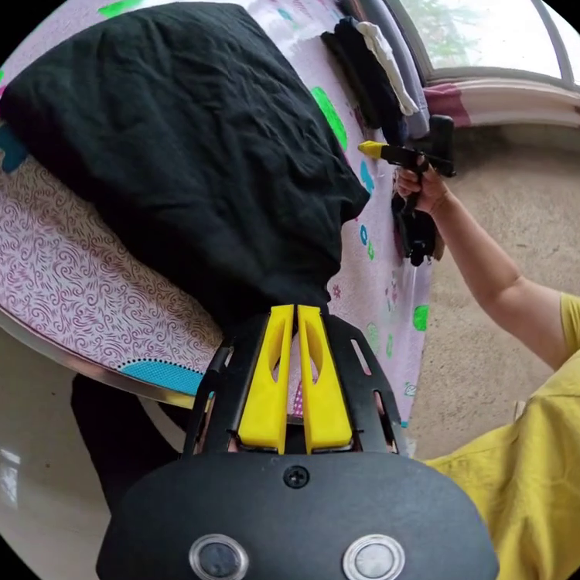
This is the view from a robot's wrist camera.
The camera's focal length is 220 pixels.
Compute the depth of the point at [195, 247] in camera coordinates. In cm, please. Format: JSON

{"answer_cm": 14.0}

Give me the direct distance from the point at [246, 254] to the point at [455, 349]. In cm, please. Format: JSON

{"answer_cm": 94.3}

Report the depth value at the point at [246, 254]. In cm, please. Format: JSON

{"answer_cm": 17.8}

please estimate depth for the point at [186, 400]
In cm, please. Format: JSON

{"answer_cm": 15.6}

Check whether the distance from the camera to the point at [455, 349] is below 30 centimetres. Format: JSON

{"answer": false}

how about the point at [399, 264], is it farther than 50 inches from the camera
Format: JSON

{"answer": false}

